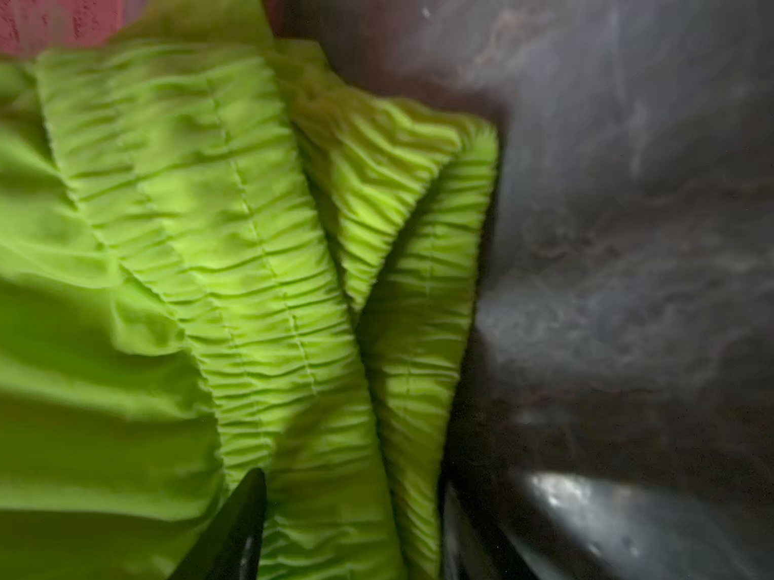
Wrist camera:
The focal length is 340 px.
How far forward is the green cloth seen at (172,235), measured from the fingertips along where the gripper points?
0.6in
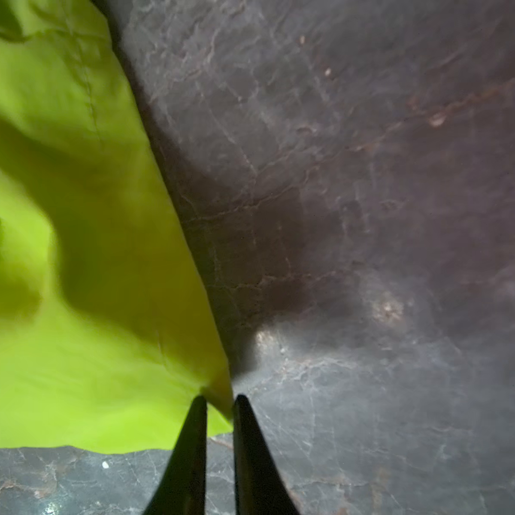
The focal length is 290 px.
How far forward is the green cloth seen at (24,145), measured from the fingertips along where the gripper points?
2.4in
